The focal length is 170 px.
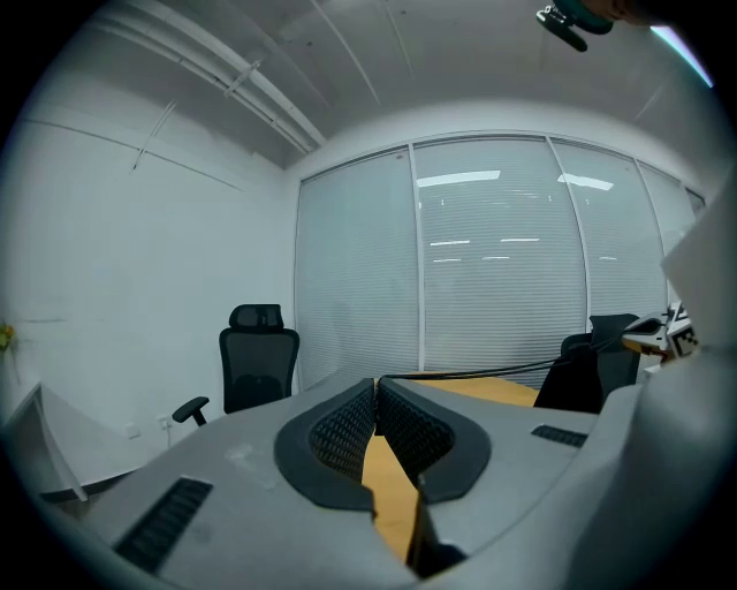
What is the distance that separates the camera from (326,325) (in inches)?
50.83

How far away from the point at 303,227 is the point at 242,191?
605mm

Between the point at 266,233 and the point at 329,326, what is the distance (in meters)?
0.961

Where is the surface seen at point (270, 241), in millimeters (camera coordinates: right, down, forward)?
(-865, -446, 1328)

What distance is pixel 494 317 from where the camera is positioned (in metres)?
0.849

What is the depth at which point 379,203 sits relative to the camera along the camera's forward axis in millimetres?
1153

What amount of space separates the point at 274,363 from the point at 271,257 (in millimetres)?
890

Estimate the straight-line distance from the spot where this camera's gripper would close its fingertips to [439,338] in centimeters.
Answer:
97.5

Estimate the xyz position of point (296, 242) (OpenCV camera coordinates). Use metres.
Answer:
(-0.667, -0.456, 1.447)

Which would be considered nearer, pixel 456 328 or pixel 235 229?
pixel 456 328

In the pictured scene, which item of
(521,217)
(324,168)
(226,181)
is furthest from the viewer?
(324,168)

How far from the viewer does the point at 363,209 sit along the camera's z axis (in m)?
1.202

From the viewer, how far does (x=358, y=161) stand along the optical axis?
4.049ft

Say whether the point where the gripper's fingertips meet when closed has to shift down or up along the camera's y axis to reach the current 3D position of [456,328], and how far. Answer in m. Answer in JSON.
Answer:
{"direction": "down", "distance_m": 0.154}

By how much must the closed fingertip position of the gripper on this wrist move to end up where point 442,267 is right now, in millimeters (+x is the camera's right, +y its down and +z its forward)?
(418, -205, 868)

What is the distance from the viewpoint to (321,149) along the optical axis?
4.543 feet

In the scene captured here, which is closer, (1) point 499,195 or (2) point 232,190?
(1) point 499,195

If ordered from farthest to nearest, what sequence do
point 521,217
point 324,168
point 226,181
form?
point 324,168
point 226,181
point 521,217

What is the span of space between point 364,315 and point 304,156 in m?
1.742

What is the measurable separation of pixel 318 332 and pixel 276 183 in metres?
1.474

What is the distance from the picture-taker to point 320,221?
1.348 meters

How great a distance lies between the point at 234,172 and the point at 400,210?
4.514ft

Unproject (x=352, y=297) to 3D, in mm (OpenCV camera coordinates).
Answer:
(-127, 32, 1208)

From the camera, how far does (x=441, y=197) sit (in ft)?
3.223

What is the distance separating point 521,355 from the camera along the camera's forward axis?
0.771 metres

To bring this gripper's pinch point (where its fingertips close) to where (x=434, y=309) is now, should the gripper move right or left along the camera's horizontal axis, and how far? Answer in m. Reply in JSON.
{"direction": "right", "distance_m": 0.370}

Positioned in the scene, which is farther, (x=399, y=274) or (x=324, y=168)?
(x=324, y=168)
